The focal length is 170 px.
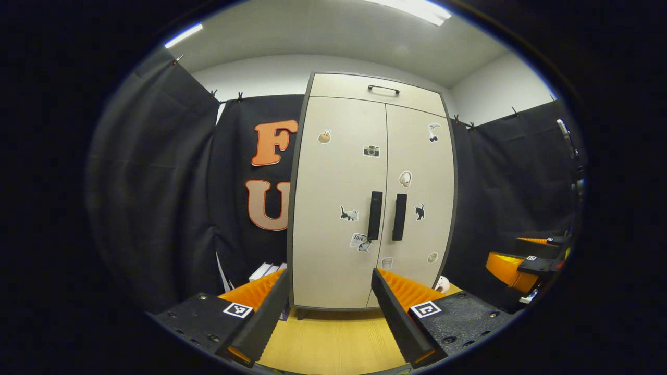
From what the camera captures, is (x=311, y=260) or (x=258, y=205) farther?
(x=258, y=205)

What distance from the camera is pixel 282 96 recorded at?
963 millimetres

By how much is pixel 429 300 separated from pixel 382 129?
1.679 feet

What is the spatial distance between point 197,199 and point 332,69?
1485mm

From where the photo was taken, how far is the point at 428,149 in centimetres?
46.5

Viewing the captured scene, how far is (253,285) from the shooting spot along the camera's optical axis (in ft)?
0.33

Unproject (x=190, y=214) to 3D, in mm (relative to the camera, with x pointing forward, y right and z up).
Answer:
(699, -832, -161)

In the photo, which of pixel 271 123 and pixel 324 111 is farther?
pixel 271 123

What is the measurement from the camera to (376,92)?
0.49m

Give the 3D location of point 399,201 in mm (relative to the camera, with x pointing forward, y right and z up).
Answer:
(422, 181, -34)

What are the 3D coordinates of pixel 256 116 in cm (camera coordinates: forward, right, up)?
(93.7, -51.6, 55.9)

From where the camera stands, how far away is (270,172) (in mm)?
908

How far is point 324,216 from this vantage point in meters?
0.46

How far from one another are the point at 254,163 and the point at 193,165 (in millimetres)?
400

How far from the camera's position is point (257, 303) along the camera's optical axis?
78mm

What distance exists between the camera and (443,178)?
0.46 metres

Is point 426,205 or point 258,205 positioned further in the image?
point 258,205

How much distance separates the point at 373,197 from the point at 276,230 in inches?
27.04

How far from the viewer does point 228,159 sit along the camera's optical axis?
901 mm

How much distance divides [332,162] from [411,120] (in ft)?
1.06

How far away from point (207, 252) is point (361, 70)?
195.4cm
